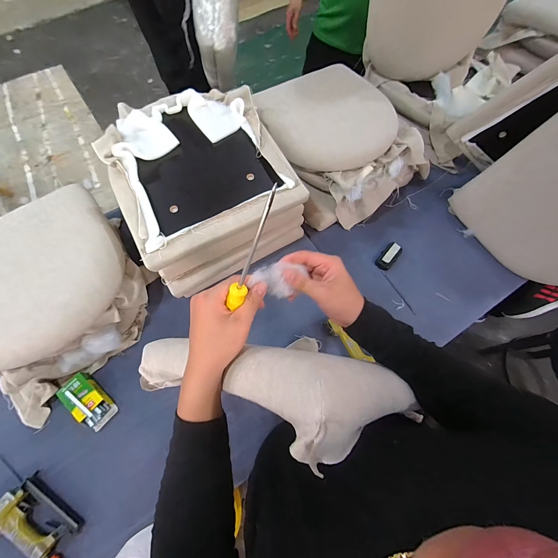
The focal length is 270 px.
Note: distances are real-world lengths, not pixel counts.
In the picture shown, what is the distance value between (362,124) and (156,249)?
750 mm

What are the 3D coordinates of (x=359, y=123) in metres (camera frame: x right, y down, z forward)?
(0.261, -0.507, 0.877)

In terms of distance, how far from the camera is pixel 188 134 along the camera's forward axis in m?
0.76

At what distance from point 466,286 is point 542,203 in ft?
1.24

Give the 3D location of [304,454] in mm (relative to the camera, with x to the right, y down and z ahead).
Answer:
(24, 168, 258)

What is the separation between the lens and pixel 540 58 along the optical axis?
1255 millimetres

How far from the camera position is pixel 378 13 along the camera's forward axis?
987 mm

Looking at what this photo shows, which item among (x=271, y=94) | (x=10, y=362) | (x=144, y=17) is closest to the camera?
(x=10, y=362)

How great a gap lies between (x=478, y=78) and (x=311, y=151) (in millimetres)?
846

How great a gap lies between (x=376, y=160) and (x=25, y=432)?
1.30 meters

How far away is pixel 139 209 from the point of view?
2.217 feet

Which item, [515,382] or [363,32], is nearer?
[363,32]

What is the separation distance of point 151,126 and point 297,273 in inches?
25.69

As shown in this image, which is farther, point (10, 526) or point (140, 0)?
point (140, 0)

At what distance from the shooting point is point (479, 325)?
157.1 centimetres

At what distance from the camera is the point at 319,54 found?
4.305ft

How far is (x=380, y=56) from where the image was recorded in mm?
1116

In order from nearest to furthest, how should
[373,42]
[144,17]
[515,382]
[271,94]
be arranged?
[271,94] → [373,42] → [144,17] → [515,382]

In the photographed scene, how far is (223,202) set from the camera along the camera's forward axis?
0.71 metres

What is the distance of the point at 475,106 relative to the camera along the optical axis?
1.00 m

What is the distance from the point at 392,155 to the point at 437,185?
31.5cm

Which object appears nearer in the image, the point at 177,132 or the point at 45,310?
the point at 45,310

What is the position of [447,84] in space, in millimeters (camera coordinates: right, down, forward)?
(643, -743, 1029)
